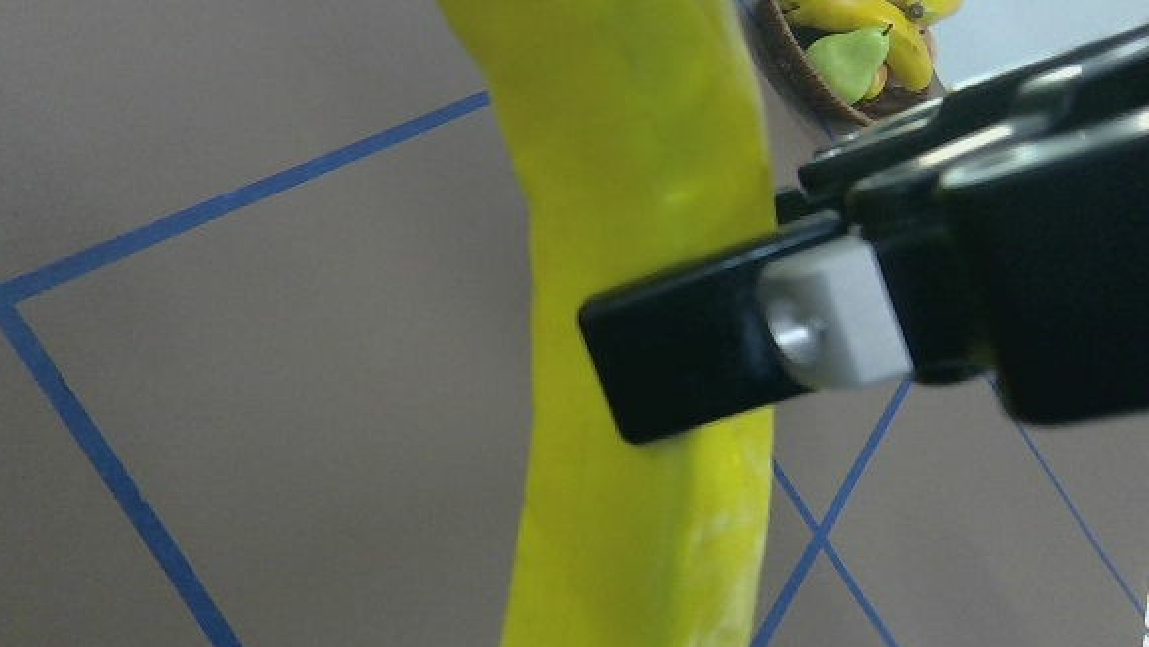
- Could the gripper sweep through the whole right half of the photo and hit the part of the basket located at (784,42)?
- Yes
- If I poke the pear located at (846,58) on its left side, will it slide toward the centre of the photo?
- No
